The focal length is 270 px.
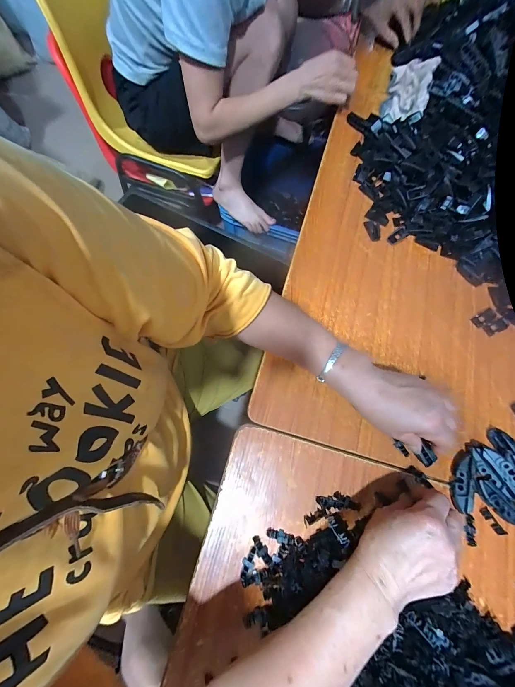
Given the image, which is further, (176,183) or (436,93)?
(176,183)

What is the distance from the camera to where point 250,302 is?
305mm

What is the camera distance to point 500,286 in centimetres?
45.3

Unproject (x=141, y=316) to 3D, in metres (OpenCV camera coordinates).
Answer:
(-0.089, -0.021, 0.206)

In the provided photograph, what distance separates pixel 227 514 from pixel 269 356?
0.699 ft

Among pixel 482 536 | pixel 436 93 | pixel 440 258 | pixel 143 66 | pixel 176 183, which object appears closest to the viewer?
pixel 482 536

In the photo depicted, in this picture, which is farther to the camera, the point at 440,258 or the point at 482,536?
the point at 440,258

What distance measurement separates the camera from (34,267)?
0.144 metres

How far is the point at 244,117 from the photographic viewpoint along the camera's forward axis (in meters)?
0.541

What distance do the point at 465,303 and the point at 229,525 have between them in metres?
0.496

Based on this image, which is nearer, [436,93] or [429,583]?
[429,583]

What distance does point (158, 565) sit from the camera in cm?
37.7

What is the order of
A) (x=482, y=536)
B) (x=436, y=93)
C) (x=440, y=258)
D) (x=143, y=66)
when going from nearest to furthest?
(x=482, y=536)
(x=440, y=258)
(x=436, y=93)
(x=143, y=66)

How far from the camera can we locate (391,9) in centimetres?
59.8

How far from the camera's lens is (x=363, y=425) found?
37.6 cm

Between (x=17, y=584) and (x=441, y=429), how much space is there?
1.229ft

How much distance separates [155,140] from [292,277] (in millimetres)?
636

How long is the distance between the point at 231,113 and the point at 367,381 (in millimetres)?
590

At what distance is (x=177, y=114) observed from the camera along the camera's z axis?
2.042ft

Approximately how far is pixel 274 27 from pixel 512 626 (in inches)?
39.10

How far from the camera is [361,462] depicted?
358 millimetres

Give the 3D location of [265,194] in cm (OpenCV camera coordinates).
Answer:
(3.5, -64.8, 115.9)

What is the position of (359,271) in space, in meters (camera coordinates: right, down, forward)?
(0.172, -0.121, 0.449)
